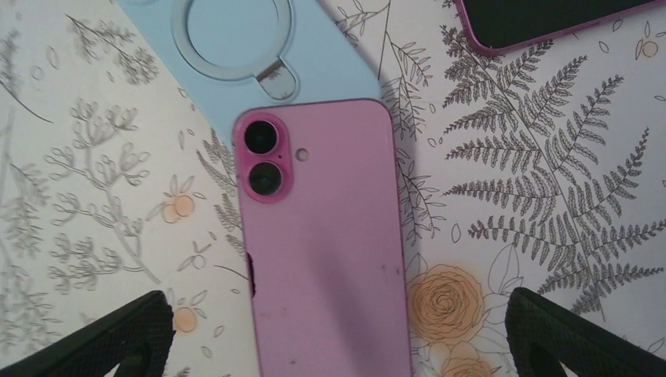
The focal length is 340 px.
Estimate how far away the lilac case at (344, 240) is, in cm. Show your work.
True size ≈ 6.9 cm
Edge pixels: (247, 249), (401, 236)
Size in pixels = √((401 − 247)² + (249 − 236)²) = 155 px
Distance from the camera = focal length × true size ÷ size in pixels = 340 × 6.9 ÷ 155 = 15.1 cm
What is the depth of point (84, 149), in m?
0.171
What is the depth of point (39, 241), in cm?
17.2
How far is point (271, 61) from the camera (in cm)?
15.6
